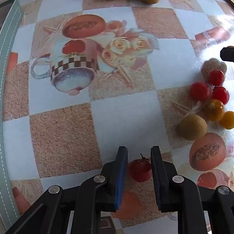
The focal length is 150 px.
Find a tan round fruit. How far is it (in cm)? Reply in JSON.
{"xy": [192, 127], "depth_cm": 12.7}
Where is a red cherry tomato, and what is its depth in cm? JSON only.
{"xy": [140, 170], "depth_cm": 11.3}
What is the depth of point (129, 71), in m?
0.146
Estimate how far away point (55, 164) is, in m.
0.115
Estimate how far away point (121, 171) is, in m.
0.084
